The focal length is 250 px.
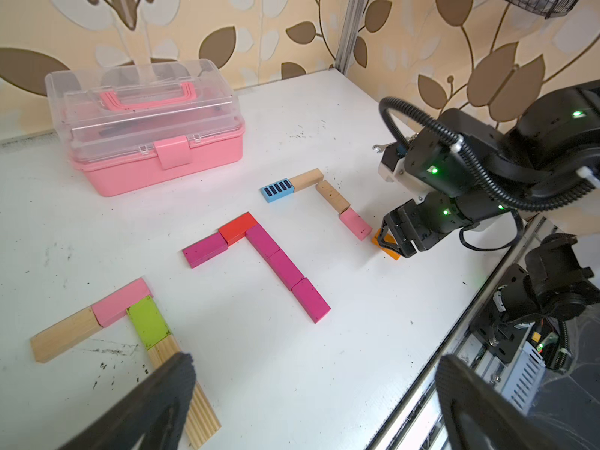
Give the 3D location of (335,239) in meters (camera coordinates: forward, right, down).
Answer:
(0.452, 0.066, 0.024)

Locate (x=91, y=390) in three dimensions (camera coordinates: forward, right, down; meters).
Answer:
(0.298, -0.231, 0.173)

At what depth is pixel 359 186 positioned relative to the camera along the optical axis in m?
0.53

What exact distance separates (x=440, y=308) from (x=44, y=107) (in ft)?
2.58

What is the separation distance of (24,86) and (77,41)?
0.12 meters

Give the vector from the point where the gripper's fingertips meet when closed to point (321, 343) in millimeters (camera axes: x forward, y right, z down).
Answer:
(258, 25, 107)

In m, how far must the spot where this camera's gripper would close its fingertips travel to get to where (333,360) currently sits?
0.28

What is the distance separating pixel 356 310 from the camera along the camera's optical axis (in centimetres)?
38.5

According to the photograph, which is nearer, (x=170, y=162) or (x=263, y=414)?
(x=263, y=414)

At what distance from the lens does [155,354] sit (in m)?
0.31

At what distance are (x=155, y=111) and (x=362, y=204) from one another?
380 mm

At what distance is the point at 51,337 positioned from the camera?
12.27 inches

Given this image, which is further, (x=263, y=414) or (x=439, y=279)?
(x=439, y=279)

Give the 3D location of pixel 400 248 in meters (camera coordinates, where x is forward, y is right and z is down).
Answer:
(0.369, 0.153, 0.032)

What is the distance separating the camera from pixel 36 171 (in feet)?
1.46

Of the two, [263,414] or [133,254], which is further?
[133,254]

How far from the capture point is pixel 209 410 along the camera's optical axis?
288 millimetres

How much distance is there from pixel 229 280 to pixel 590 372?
59.1 centimetres

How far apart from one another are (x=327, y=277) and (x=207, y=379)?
20.8 centimetres

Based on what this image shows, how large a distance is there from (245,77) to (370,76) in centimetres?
40.8

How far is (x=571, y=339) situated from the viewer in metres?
0.39

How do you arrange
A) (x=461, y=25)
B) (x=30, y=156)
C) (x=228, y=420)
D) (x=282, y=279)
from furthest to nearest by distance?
(x=461, y=25) > (x=30, y=156) > (x=282, y=279) > (x=228, y=420)

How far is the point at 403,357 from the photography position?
35.7cm

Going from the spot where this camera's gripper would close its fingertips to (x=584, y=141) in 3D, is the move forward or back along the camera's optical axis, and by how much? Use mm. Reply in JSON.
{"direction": "forward", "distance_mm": 83}

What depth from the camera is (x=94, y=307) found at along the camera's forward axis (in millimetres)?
332

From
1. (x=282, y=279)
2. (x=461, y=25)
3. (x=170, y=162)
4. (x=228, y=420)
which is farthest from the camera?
(x=461, y=25)

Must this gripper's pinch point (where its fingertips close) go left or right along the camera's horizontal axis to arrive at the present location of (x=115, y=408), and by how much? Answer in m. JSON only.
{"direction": "left", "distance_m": 0.056}
